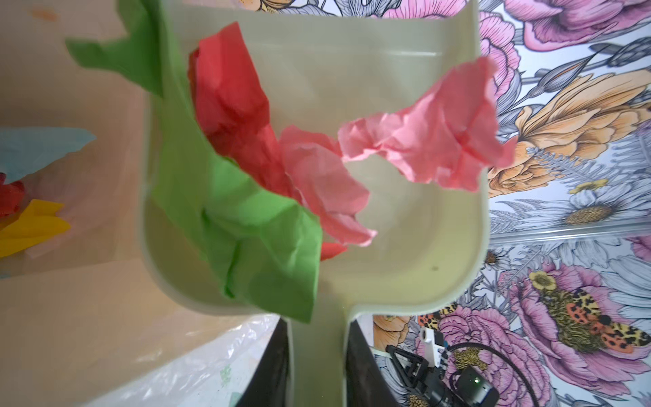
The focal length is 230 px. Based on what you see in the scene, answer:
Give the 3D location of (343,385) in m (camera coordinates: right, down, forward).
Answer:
(0.009, 0.060, 0.078)

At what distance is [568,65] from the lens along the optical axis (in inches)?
13.45

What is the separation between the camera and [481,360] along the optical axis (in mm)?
751

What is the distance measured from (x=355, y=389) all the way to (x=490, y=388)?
25.57 inches

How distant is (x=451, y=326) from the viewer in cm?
82.6

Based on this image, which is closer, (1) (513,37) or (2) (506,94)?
(1) (513,37)

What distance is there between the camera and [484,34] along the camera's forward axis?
0.315 m

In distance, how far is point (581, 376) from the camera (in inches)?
24.86

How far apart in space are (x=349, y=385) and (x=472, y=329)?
965mm

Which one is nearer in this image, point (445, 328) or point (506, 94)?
point (506, 94)

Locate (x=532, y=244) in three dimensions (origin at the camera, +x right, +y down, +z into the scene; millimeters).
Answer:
(750, 157, 798)

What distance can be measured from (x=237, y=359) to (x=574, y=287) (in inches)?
38.62

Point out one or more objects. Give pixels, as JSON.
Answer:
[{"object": "pale green dustpan", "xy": [405, 246]}]

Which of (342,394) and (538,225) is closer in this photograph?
(342,394)

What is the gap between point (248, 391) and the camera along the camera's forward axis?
64 millimetres

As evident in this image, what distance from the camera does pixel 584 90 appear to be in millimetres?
373

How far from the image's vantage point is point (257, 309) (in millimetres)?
88

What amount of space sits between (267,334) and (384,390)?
459 mm
